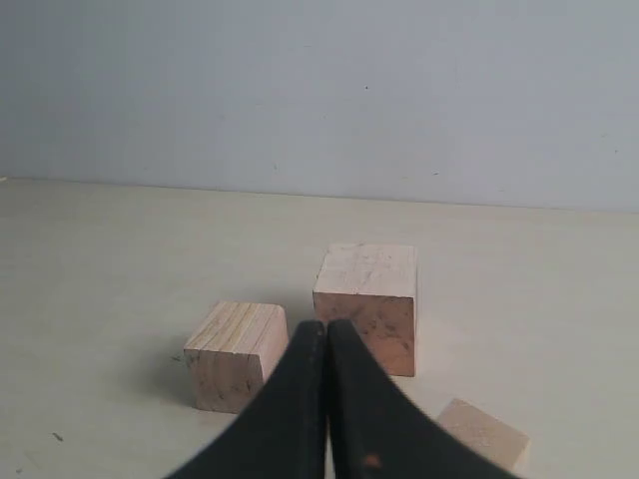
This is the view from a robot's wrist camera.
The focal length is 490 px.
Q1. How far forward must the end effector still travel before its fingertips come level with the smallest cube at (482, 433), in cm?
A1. 12.5 centimetres

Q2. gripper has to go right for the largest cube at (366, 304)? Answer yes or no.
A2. yes

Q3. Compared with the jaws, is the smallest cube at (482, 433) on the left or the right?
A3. right

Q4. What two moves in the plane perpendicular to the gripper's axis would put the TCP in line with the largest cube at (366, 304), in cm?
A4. 3.9 centimetres right and 11.9 centimetres down

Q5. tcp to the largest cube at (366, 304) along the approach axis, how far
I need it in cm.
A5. 22.9 centimetres

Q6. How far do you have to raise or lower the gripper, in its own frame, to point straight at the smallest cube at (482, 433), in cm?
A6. 14.3 centimetres down

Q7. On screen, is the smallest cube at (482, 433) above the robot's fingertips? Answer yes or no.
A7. no

